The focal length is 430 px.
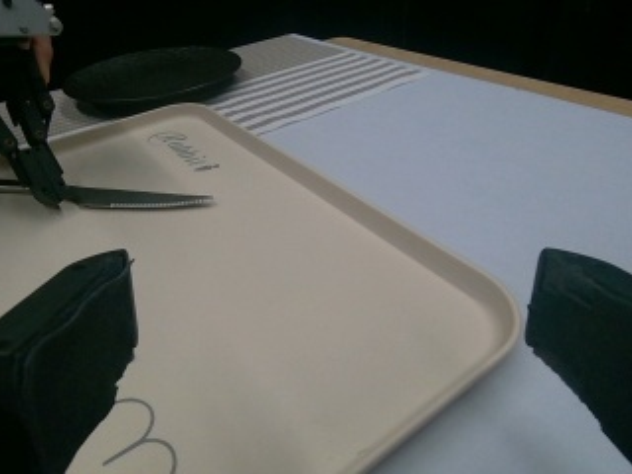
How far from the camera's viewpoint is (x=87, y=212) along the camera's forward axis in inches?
11.71

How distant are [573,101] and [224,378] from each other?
41.9 centimetres

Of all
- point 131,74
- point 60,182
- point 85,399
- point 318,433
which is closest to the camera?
point 85,399

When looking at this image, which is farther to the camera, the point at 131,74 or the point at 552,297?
the point at 131,74

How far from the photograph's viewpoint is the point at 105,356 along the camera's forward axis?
7.2 cm

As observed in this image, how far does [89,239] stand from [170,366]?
0.126 m

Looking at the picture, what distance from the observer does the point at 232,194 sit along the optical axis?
30.7 cm

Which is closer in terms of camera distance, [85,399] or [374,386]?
[85,399]

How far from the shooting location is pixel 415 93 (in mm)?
459

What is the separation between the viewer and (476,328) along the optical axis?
0.202 m

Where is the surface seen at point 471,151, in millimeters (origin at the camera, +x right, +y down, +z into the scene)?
(124, -69, 353)

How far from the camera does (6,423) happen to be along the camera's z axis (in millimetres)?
54

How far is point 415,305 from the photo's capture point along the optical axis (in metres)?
0.216

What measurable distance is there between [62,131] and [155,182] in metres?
0.178

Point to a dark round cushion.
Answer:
(155, 70)

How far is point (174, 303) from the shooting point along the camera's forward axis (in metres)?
0.224

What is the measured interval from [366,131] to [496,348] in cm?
25.2

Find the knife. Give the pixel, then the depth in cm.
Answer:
(129, 200), 30.0 cm

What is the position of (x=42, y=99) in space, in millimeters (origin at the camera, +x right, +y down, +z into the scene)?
(-193, -97, 291)
